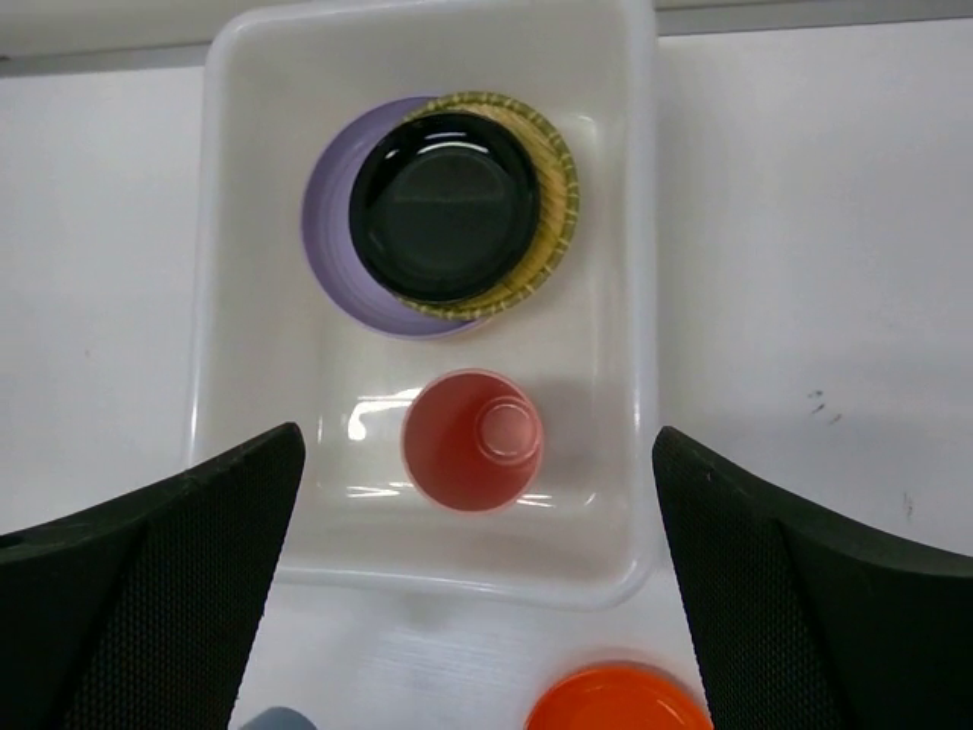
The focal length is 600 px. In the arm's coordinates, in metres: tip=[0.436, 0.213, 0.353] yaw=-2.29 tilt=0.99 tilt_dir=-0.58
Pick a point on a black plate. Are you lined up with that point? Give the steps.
Black plate: at (444, 209)
Where the gripper would land if it went straight down: (582, 429)
Gap right in the picture ~ -0.097 m
Gap up in the picture ~ 0.165 m
Picture right, in the arm's axes = (cos(yaw), sin(yaw)) = (cos(-2.29), sin(-2.29)) = (-0.659, -0.752)
Picture up, in the arm's axes = (-sin(yaw), cos(yaw)) = (0.752, -0.659)
Move = gap right * picture right + gap up * picture up = -0.097 * (-0.659, -0.752) + 0.165 * (0.752, -0.659) = (0.188, -0.036) m
Goal = tip + move = (0.436, 0.213) + (0.188, -0.036) = (0.624, 0.177) m
Length of the move = sqrt(0.188**2 + (-0.036)**2) = 0.191 m
Lined up (within 0.02 m)? 0.191 >= 0.02, so no
